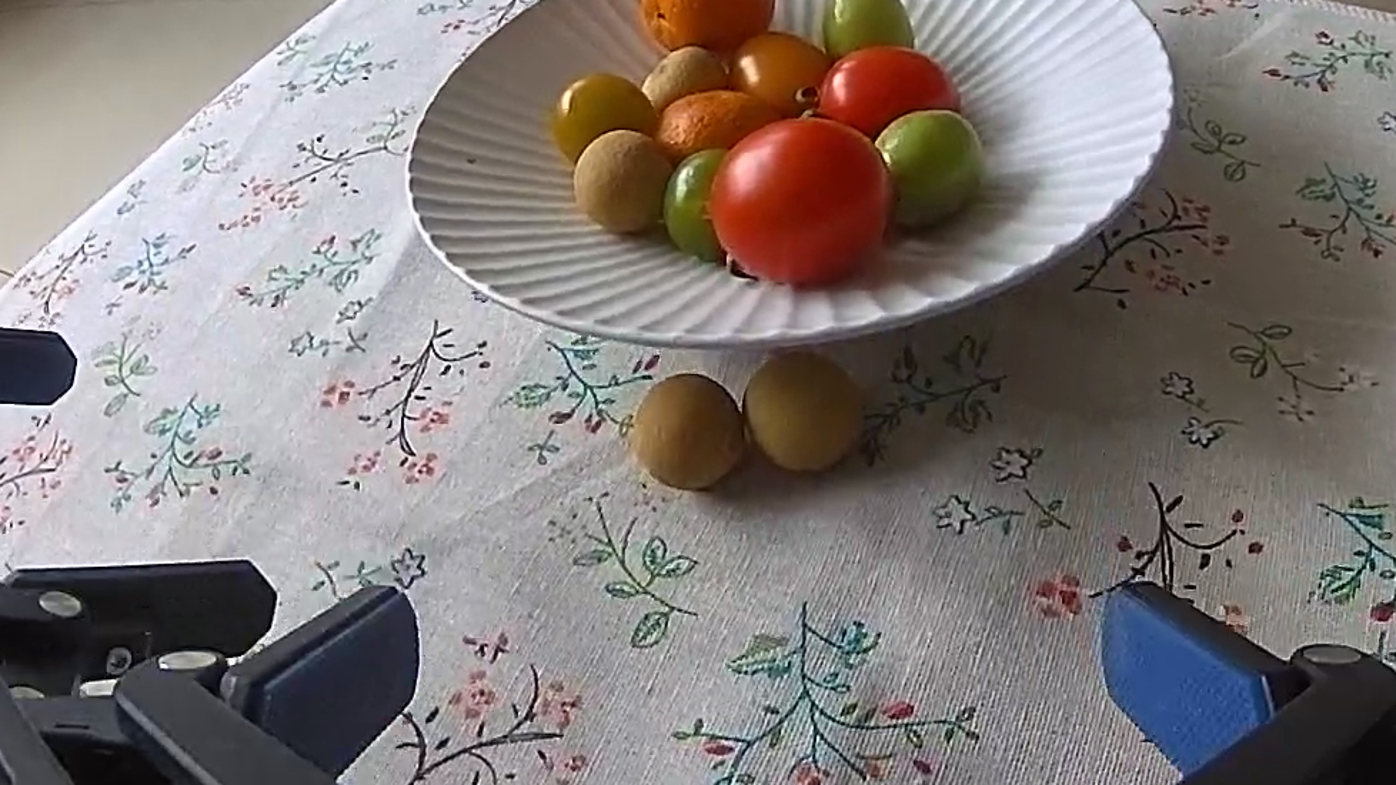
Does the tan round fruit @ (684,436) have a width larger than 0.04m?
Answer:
no
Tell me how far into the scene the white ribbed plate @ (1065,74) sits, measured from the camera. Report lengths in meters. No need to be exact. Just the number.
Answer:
0.28
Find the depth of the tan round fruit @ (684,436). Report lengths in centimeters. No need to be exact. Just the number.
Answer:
23
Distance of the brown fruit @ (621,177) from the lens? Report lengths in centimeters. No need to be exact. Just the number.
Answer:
27
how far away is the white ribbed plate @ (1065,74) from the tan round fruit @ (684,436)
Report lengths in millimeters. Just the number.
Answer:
149
